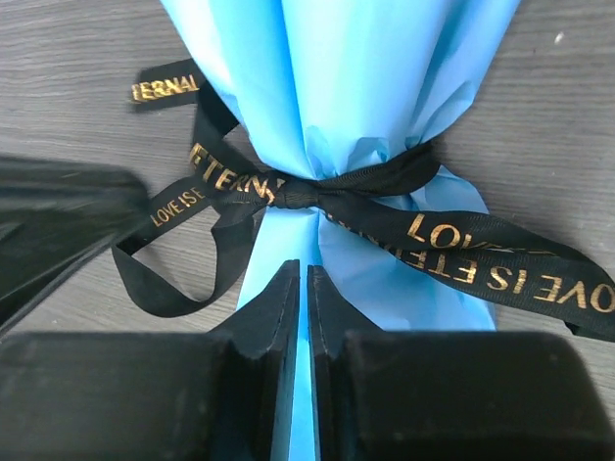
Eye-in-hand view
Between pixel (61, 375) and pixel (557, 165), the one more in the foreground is pixel (61, 375).
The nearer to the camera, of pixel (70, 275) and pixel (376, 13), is pixel (376, 13).
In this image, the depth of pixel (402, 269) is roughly 156 millimeters.
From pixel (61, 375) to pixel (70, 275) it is 119 millimeters.
